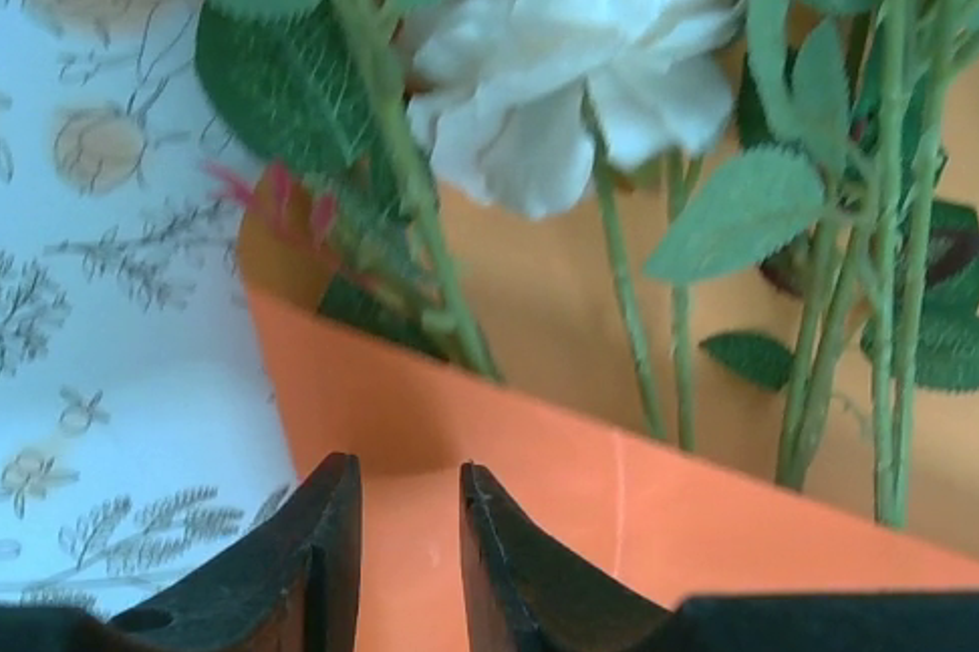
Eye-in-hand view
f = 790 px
Query: Please estimate how far the green stem seen at (939, 31) lies ahead of the gripper tips along its pointing axis. (in centimeters)
Result: Roughly 7.8cm.
Query: State whether the green stem seen at (939, 31) appears left or right of the gripper.
Result: Right.
